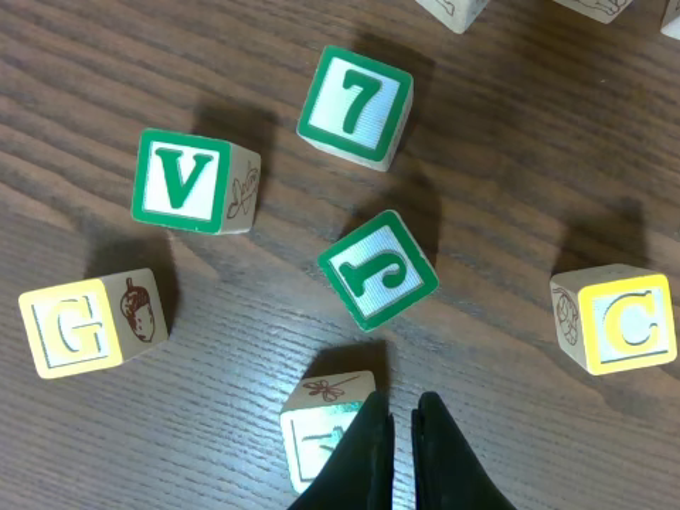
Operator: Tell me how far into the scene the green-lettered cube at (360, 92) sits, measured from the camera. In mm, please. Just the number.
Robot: 144
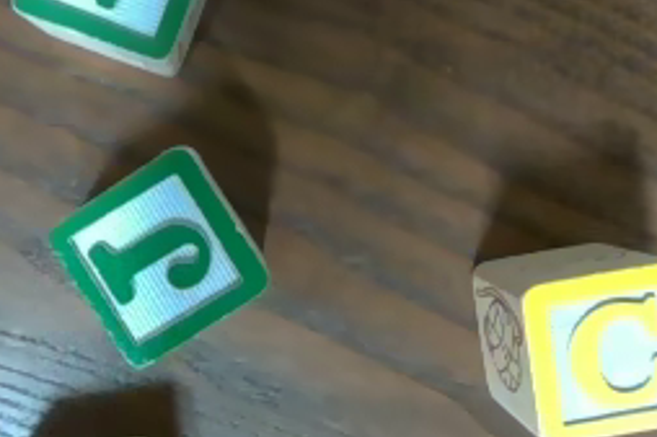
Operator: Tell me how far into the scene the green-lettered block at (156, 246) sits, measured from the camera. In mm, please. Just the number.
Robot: 149
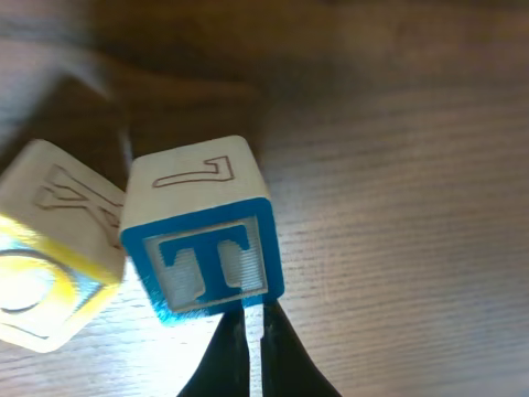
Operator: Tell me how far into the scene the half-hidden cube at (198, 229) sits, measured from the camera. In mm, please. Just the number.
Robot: 72
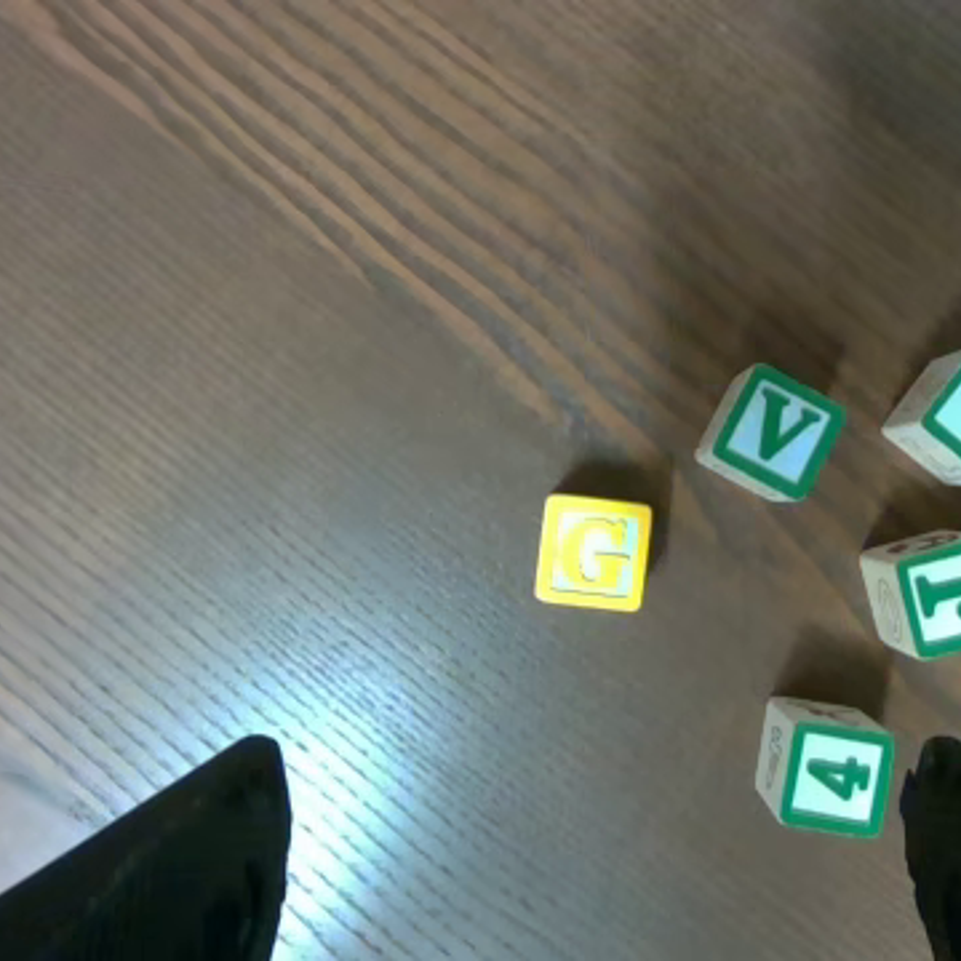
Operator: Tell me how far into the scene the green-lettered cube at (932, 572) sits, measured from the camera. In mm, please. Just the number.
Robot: 247
